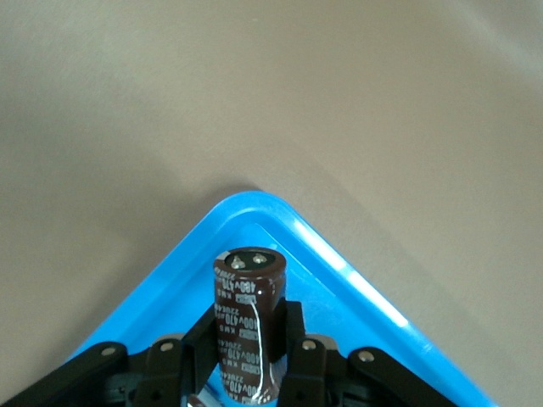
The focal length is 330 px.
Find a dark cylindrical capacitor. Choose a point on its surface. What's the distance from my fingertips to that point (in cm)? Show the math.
Where the fingertips would meet: pixel (253, 331), depth ~ 16.4 cm
Dark cylindrical capacitor: pixel (249, 273), depth ~ 12.4 cm
Ahead = object depth - fingertip depth = 12.4 - 16.4 = -4.0 cm
Right of the fingertips ~ 0.1 cm
Down from the fingertips ~ -3.7 cm
Total distance = sqrt(ahead**2 + right**2 + down**2) = sqrt((-4.0)**2 + 0.1**2 + (-3.7)**2) = 5.4 cm
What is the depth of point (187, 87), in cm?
23.7
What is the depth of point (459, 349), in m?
0.286
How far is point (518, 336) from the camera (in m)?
0.294
